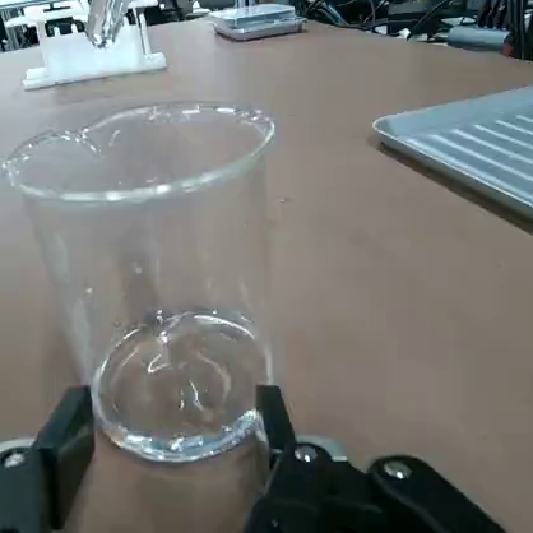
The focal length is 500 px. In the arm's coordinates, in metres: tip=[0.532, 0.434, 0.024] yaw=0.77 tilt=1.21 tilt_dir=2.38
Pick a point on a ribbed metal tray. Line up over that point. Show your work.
Ribbed metal tray: at (529, 147)
Where the gripper would land: (182, 429)
Gap right in the picture ≈ 0.232 m
Gap up in the picture ≈ 0.211 m
Picture right, in the arm's axes = (cos(yaw), sin(yaw)) = (cos(0.77), sin(0.77)) = (0.718, 0.696)
Picture up, in the arm's axes = (-sin(yaw), cos(yaw)) = (-0.696, 0.718)
Move = gap right × picture right + gap up × picture up = 0.232 × (0.718, 0.696) + 0.211 × (-0.696, 0.718) = (0.020, 0.313) m
Target = tip + move = (0.532, 0.434) + (0.020, 0.313) = (0.552, 0.747) m
Length of the move = √(0.020² + 0.313²) = 0.314 m
Lined up before moving (within 0.02 m)? 0.314 ≥ 0.02, so no
